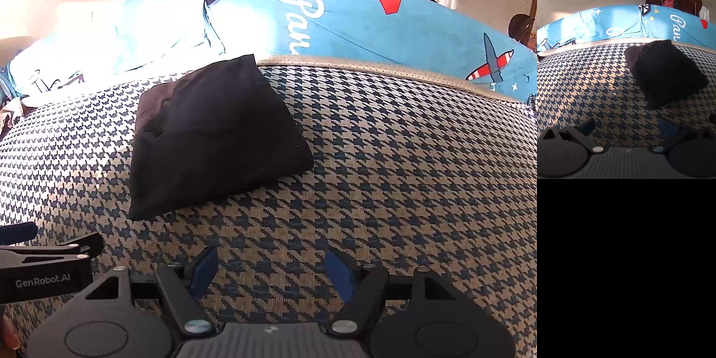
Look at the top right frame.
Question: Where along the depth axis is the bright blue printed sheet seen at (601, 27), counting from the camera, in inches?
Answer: 15.3 in from the camera.

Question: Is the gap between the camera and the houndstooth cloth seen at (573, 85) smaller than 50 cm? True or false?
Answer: true

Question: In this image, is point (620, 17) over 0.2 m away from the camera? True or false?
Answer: true

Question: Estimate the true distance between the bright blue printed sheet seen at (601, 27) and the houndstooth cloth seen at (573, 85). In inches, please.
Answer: 11.6 in

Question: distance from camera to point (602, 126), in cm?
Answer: That's 19.0 cm.

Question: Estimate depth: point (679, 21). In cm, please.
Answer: 35.5 cm from the camera.

